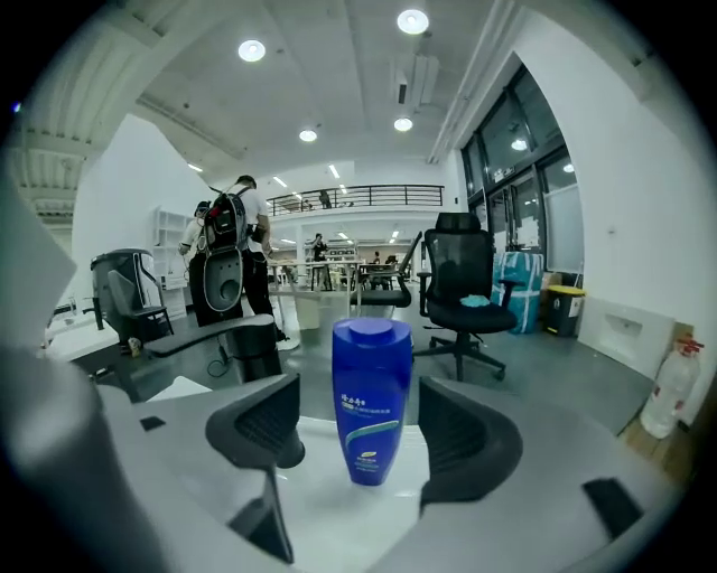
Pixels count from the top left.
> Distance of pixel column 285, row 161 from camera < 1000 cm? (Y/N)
Y
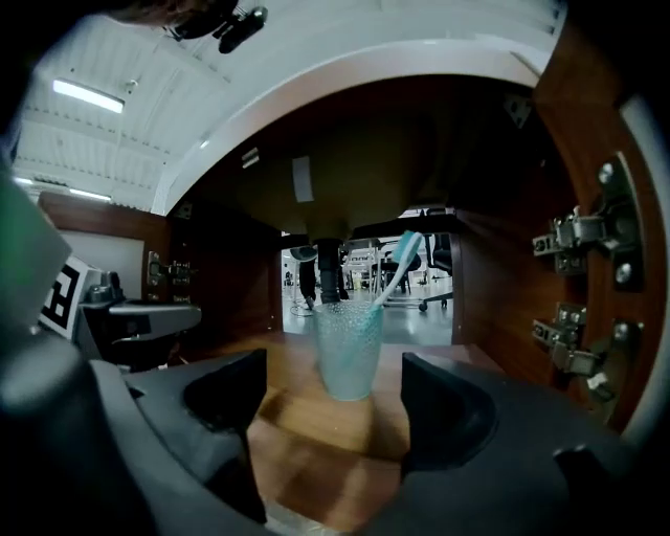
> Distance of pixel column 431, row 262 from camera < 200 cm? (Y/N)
Y
